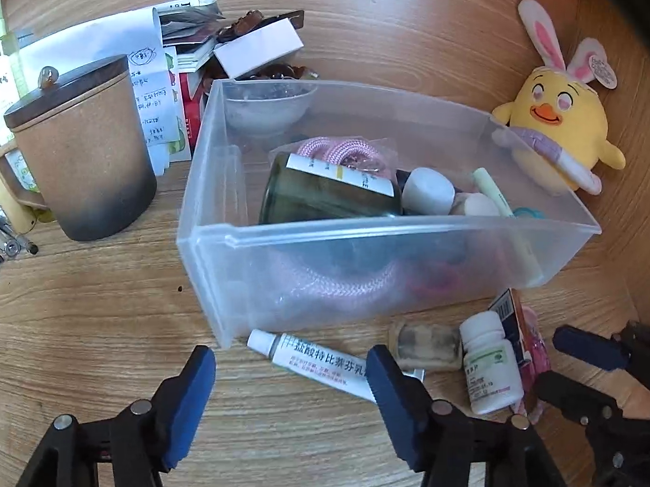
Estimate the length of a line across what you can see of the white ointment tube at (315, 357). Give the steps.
Physical size ≈ 1.6 cm
Edges: (308, 378), (321, 345)
Apparent size = √((321 - 308)² + (378 - 345)²) = 35 px
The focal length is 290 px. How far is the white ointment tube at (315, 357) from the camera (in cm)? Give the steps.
Depth = focal length × physical size / apparent size = 290 × 1.6 / 35 = 13.3 cm
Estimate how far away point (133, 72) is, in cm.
15.0
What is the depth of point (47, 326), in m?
0.13
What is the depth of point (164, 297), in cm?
15.1
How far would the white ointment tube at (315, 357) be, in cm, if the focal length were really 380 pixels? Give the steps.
Depth = focal length × physical size / apparent size = 380 × 1.6 / 35 = 17.4 cm
